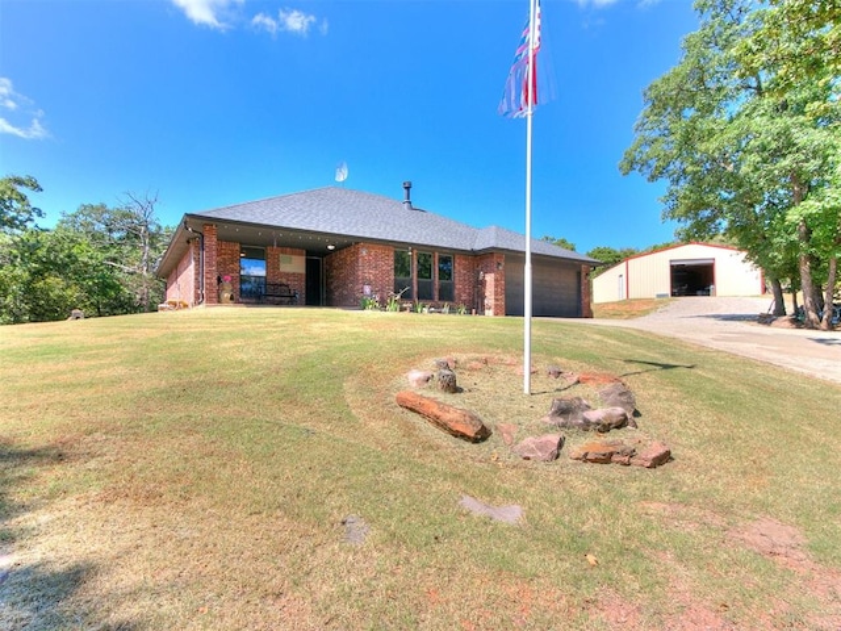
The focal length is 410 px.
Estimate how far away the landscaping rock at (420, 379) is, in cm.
554.1
